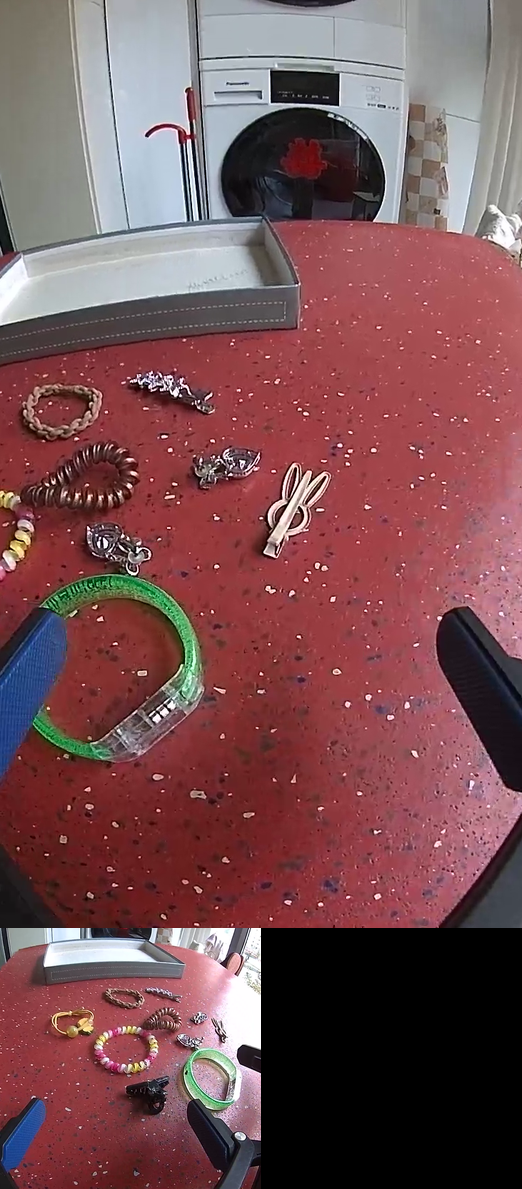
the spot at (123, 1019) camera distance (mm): 220
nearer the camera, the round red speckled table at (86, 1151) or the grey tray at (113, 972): round red speckled table
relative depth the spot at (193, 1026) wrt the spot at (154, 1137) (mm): 102
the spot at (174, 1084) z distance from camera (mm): 170
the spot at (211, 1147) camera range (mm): 75
